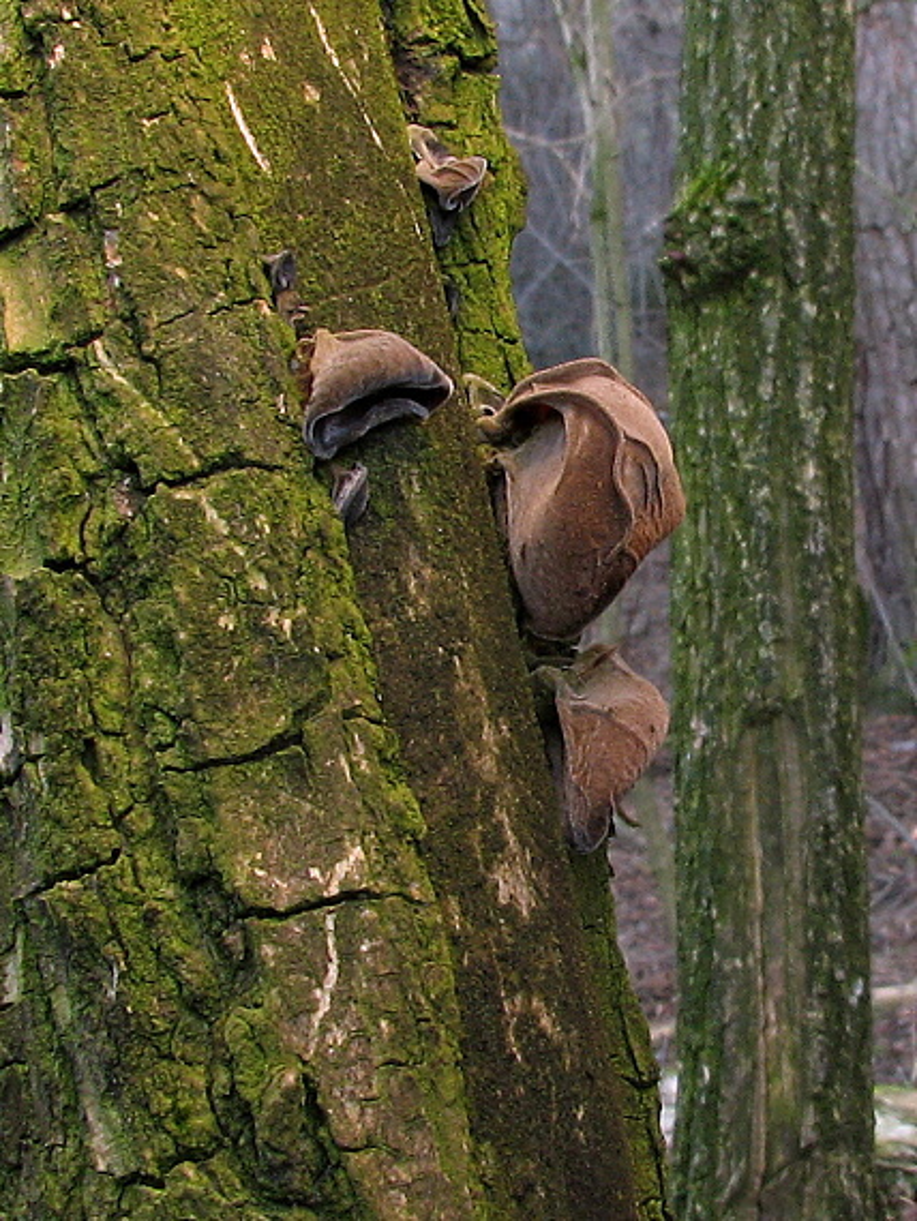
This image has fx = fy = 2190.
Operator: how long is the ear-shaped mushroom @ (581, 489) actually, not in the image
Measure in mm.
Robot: Around 70 mm long.
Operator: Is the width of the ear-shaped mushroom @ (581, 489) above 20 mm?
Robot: yes
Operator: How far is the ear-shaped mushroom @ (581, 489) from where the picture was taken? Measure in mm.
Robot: 546 mm, roughly.
